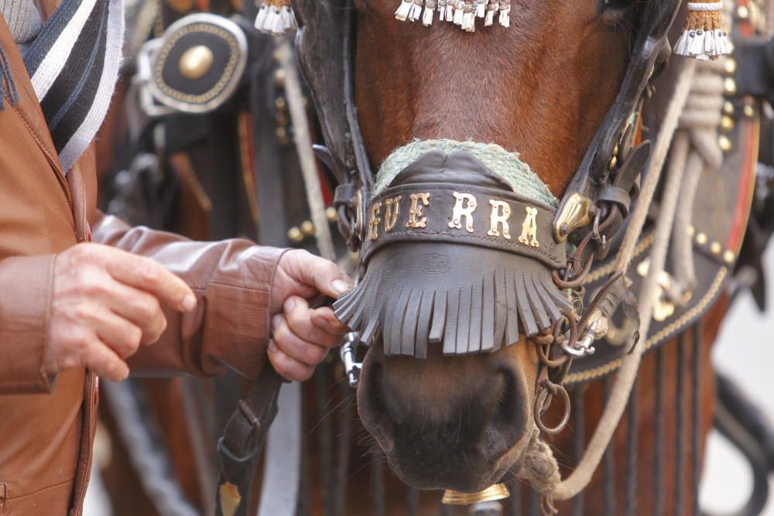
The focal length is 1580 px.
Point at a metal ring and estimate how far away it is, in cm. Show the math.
Location: (542, 402)
Edges: (551, 435), (552, 383)
Size in pixels = sqrt((552 - 551)**2 + (435 - 383)**2) = 52 px
Actual size ~ 5.0 cm
Depth = focal length * actual size / size in pixels = 1580 * 5.0 / 52 = 151.9 cm
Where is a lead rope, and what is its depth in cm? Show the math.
Location: (646, 292)
Edges: (572, 496), (693, 63)
Size in pixels = sqrt((693 - 572)**2 + (496 - 63)**2) = 450 px
Actual size ~ 52.2 cm
Depth = focal length * actual size / size in pixels = 1580 * 52.2 / 450 = 183.3 cm
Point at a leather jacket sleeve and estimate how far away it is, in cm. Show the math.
Location: (217, 299)
Edges: (100, 213), (261, 368)
Size in pixels = sqrt((261 - 100)**2 + (368 - 213)**2) = 223 px
Actual size ~ 23.7 cm
Depth = focal length * actual size / size in pixels = 1580 * 23.7 / 223 = 167.9 cm
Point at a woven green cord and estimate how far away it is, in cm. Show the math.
Location: (481, 152)
Edges: (389, 155), (558, 199)
Size in pixels = sqrt((558 - 389)**2 + (199 - 155)**2) = 175 px
Actual size ~ 16.7 cm
Depth = focal length * actual size / size in pixels = 1580 * 16.7 / 175 = 150.8 cm
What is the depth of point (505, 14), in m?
1.51
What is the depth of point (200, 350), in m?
1.69
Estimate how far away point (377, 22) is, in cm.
161.2
